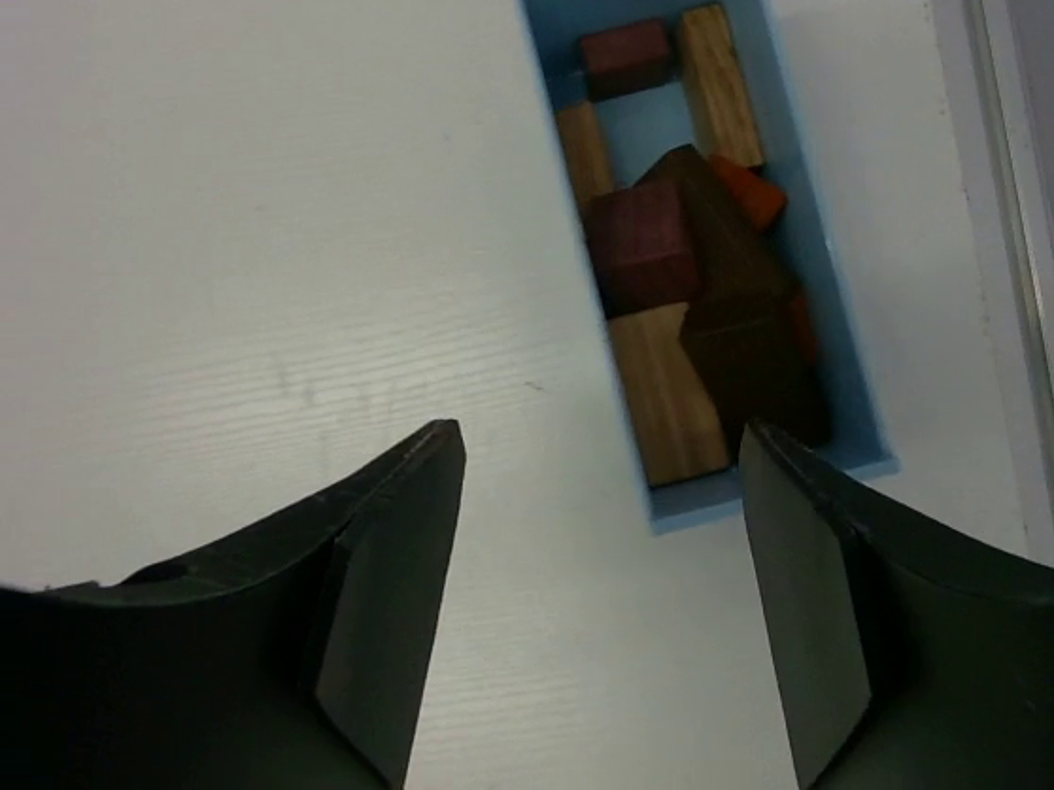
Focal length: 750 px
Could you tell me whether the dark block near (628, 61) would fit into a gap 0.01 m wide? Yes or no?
no
